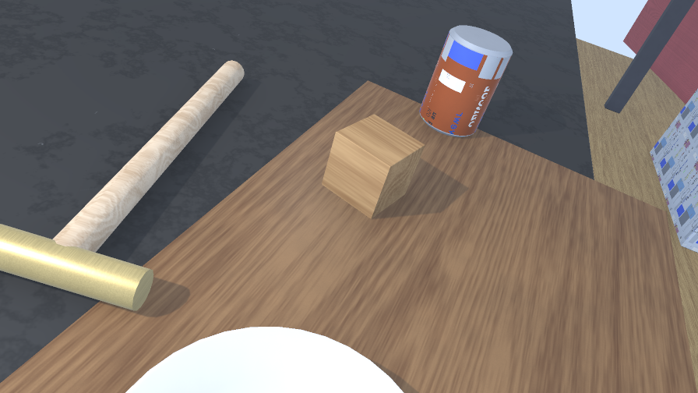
### Now determine: the hammer at (108, 210) or the can at (464, 80), which is farther from the camera?
The can.

### What's the camera depth reading for the block at (371, 164)? A rough figure will do.
411 mm.

### Who's farther from the camera here, point (442, 26) or point (137, 272)?
Point (442, 26).

### Please tell me the depth of point (296, 21) as seen from the camera. A rough figure will do.
754 mm.

### How much farther from the viewer is point (219, 25) than point (438, 77)? A rough figure will do.
107 mm.

### Q: distance between the block at (371, 164) and the hammer at (108, 210)? A rough figure will do.
200 mm.

